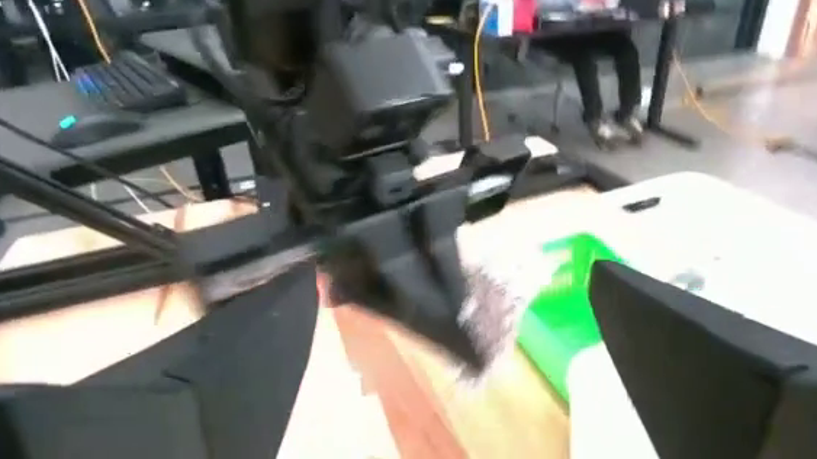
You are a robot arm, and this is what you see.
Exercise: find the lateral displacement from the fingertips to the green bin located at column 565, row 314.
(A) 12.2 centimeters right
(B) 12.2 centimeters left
(A) 12.2 centimeters right
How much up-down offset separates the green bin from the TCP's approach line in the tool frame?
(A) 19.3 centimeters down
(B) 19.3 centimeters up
(A) 19.3 centimeters down
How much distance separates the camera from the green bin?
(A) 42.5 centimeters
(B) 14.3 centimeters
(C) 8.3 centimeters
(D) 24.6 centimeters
(A) 42.5 centimeters
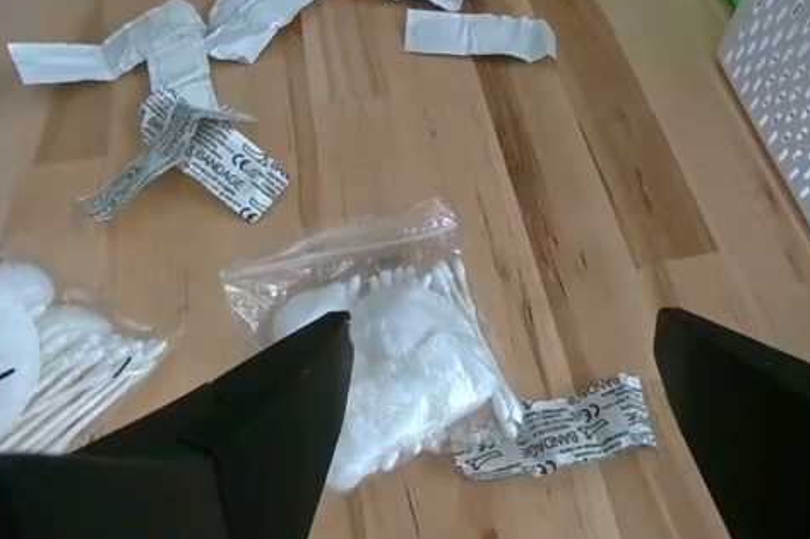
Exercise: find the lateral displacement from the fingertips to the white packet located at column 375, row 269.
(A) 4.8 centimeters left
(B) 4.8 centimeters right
(A) 4.8 centimeters left
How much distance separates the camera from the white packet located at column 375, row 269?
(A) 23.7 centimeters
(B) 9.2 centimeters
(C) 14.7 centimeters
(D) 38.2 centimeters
(A) 23.7 centimeters
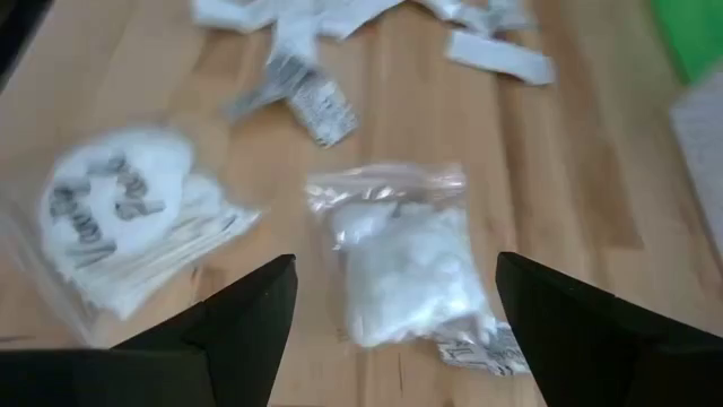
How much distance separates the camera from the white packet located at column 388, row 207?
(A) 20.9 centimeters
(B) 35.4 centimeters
(A) 20.9 centimeters
